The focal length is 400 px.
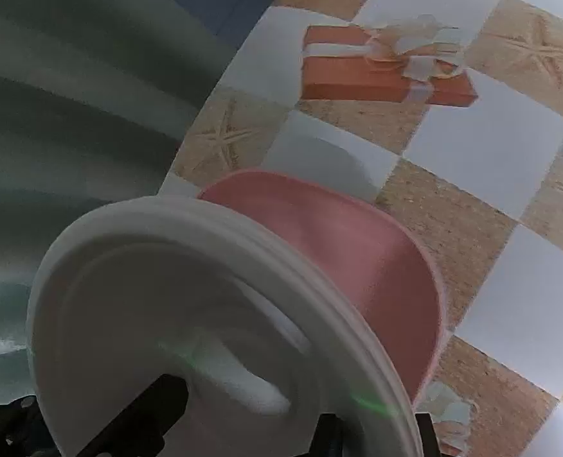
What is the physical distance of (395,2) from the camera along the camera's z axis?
7.85 inches

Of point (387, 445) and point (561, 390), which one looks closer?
point (387, 445)

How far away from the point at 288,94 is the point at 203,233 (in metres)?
0.15

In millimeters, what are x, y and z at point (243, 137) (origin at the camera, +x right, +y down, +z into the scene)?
(-23, -54, 226)

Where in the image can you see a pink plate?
(364, 264)

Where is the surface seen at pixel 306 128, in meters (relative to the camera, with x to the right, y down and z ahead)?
(0.011, -0.055, 0.211)

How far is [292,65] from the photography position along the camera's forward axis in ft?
0.72

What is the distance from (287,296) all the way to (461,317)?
0.394ft

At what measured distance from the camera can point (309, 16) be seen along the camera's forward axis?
0.723 ft

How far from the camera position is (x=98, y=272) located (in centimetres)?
12.7

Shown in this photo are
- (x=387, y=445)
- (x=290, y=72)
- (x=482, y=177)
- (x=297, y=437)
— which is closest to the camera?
(x=387, y=445)

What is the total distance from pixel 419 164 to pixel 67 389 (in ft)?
0.62

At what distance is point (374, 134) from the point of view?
196 mm

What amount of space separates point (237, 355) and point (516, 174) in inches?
5.91

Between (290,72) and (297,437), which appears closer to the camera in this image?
(297,437)

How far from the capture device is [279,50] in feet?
0.74

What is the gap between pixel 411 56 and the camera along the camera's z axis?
0.19 meters

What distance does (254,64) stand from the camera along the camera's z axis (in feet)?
0.76
